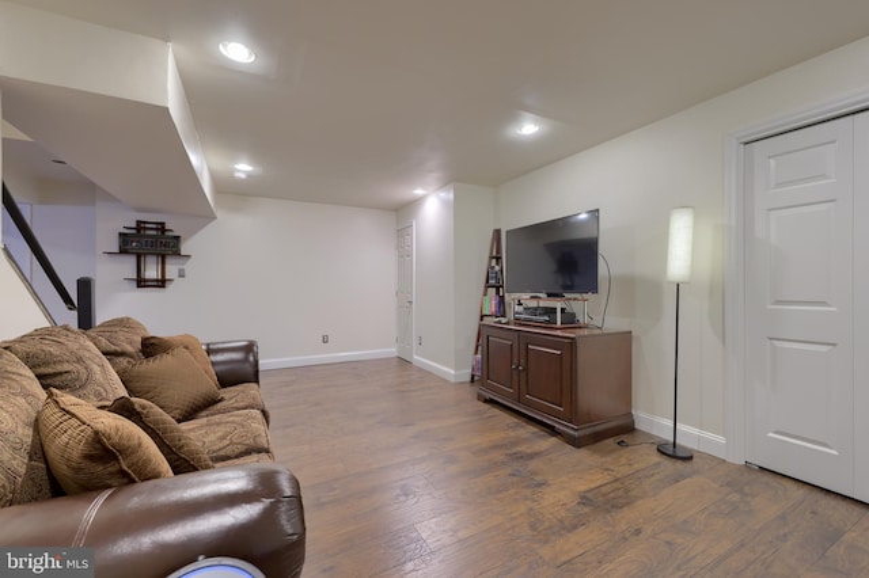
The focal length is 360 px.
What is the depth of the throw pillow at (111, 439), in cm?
79.8
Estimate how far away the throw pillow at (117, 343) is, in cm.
185.6
